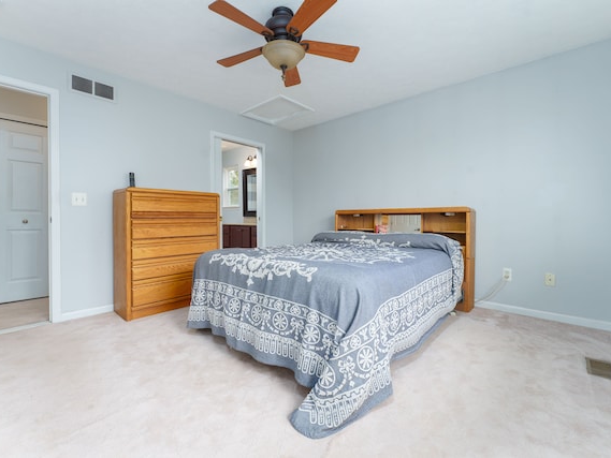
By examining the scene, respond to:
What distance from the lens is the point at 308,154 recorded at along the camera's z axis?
14.8 feet

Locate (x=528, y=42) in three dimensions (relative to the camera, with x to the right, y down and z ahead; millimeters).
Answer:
(1781, -1497, 2439)

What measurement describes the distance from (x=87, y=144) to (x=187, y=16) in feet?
4.90

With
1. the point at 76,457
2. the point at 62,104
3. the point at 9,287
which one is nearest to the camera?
the point at 76,457

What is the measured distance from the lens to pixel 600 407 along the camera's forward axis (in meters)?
1.43

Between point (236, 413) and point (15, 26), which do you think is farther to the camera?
point (15, 26)

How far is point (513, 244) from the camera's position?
285cm

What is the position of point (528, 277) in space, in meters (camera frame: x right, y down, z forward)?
(2.02, 0.44, 2.77)

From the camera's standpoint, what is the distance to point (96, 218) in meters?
2.70

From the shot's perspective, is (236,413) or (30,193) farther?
(30,193)

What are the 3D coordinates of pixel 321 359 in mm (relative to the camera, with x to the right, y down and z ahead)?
(72, 616, 1393)

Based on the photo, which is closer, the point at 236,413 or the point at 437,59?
the point at 236,413

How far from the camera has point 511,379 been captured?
1.67 meters

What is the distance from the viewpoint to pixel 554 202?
2648 millimetres

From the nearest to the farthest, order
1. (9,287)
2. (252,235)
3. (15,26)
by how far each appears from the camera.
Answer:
(15,26)
(9,287)
(252,235)

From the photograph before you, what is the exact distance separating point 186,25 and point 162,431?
8.30 ft

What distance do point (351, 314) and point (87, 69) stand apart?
3168 millimetres

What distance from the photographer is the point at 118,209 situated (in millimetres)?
2645

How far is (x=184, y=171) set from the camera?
336 centimetres

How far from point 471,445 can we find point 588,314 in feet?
6.99

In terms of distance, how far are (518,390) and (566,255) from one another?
1653 mm

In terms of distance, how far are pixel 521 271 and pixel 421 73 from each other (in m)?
2.10

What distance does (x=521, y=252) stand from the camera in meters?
2.81
